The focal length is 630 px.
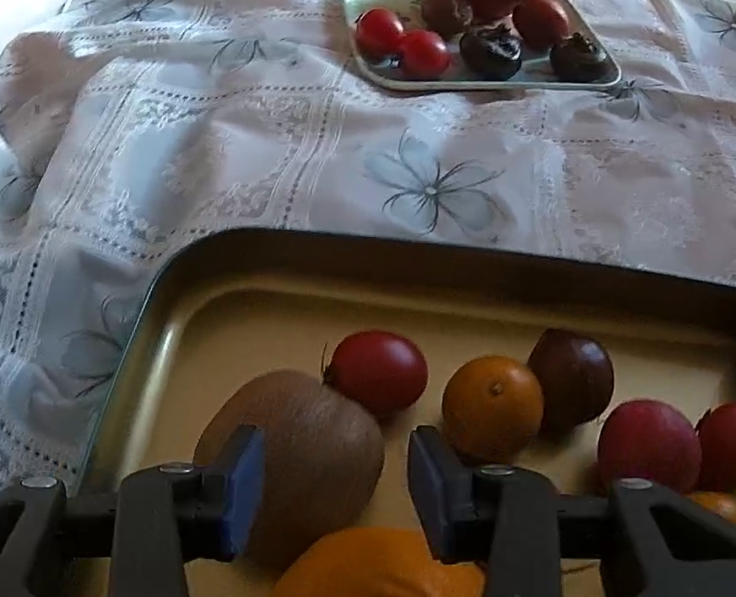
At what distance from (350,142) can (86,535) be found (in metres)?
0.272

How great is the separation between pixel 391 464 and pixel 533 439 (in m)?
0.056

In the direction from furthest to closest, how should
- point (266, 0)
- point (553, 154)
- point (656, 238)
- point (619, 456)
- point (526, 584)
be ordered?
point (266, 0) → point (553, 154) → point (656, 238) → point (619, 456) → point (526, 584)

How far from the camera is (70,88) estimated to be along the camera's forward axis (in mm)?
400

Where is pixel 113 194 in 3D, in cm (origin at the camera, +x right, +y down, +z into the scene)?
(-13.2, -5.4, 30.6)

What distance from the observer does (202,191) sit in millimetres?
299

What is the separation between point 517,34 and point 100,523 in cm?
43.4

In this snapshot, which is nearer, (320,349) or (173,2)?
(320,349)

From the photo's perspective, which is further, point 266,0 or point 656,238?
point 266,0

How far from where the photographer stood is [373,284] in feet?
0.879

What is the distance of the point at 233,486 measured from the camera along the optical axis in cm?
10.6

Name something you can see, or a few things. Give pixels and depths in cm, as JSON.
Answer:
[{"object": "kiwi", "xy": [306, 461], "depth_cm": 18.4}]

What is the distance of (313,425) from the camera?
0.191 m

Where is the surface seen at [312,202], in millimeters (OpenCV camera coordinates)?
(-25, -44, 288)

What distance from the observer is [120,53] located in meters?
0.395

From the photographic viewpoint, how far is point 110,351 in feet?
0.884

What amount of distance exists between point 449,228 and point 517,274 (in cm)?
5.4

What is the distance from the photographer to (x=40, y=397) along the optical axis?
24.9cm
